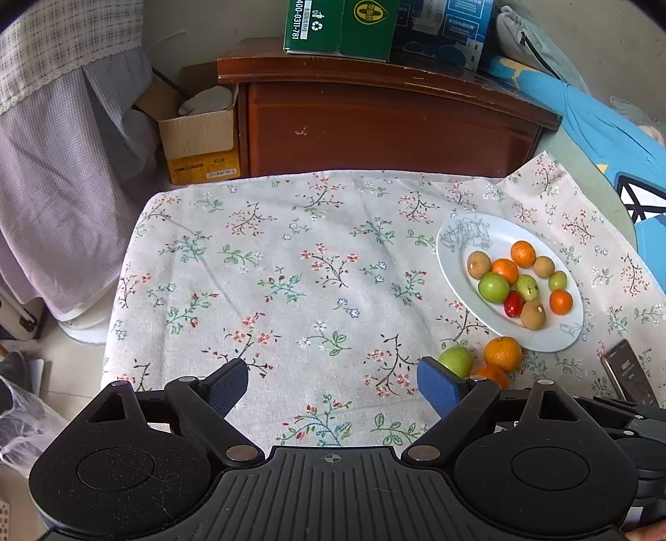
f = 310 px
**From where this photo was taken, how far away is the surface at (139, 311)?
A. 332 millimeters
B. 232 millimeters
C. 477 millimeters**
B

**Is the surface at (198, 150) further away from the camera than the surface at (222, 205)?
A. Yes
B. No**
A

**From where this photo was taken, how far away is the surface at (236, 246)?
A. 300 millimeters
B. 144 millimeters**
A

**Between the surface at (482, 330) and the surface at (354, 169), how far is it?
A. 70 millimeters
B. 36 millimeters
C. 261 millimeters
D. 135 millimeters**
C

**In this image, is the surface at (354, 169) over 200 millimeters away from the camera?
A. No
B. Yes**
B

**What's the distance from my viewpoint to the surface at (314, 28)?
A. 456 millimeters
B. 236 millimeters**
B

